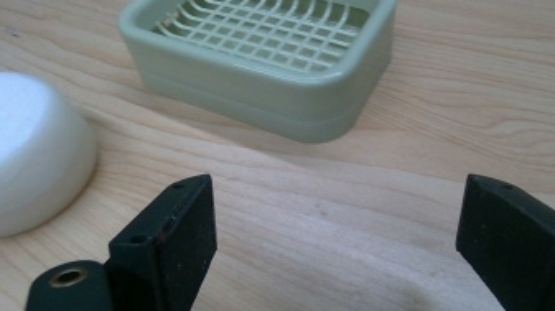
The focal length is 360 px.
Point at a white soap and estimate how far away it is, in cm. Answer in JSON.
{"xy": [17, 152], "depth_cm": 12.5}
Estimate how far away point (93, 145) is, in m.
0.156
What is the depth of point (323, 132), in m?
0.155
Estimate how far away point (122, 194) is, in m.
0.152
